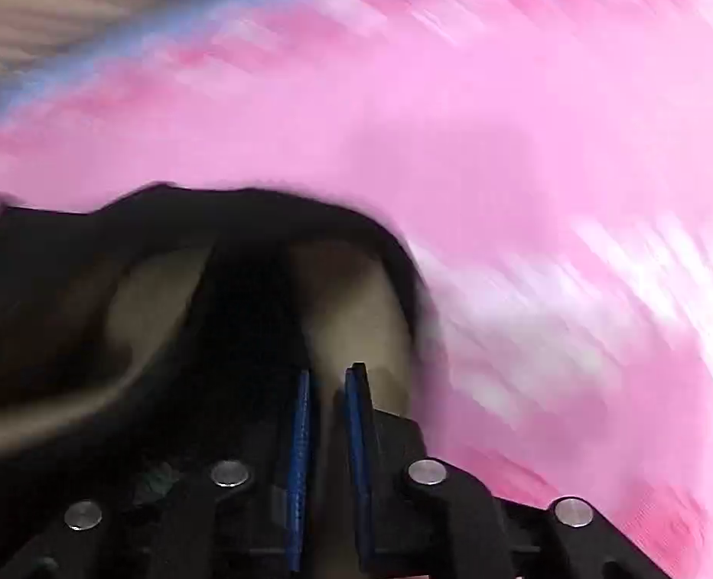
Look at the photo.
Operator: depth of point <418, 457>
[cm] Leave out the unit.
Robot: 8.9
Operator: Is point <685, 160> in excess of 8 cm from the lens? Write 1 for yes and 0 for no.
Robot: 1
Operator: From this vantage point, how far off is point <225, 9>? [cm] Leave out the unit.
Robot: 36.3
Operator: Depth to point <547, 432>, please. [cm] Leave out the unit.
Robot: 12.4
Operator: What is the distance between the camera and point <450, 105>? [cm] Leave out the unit.
Robot: 20.3
Operator: From this vantage point, how far off is point <601, 309>? [cm] Leave out the unit.
Robot: 13.6
Operator: Would point <155, 130> be more than 20 cm from the camera in this shot? Write 1 for yes and 0 for no.
Robot: 1
